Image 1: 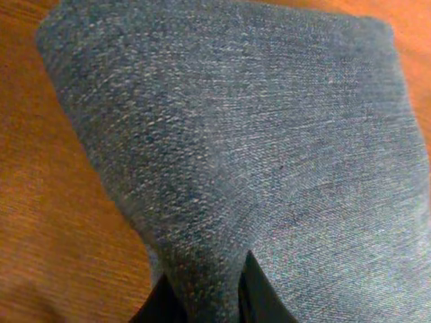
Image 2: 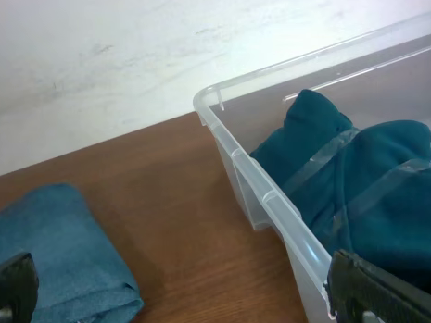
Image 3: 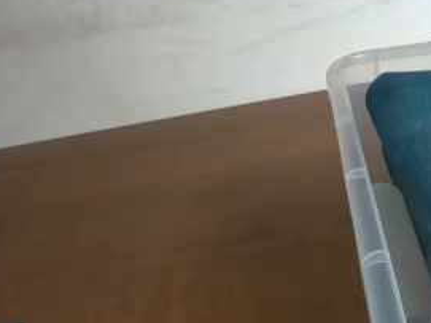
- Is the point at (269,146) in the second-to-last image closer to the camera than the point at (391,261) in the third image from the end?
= no
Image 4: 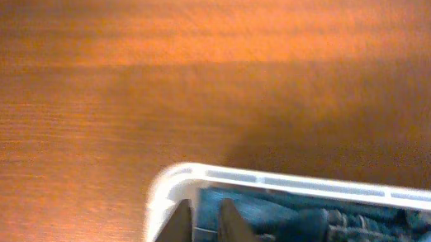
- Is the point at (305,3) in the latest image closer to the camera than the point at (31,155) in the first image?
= no
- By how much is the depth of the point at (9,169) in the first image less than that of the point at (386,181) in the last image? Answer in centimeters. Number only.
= 15.5
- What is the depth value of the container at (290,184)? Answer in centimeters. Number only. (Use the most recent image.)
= 30.9
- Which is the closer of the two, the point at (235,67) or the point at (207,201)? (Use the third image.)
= point at (207,201)
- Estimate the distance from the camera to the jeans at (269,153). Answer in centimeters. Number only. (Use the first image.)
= 16.5
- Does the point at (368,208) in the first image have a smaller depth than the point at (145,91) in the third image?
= yes
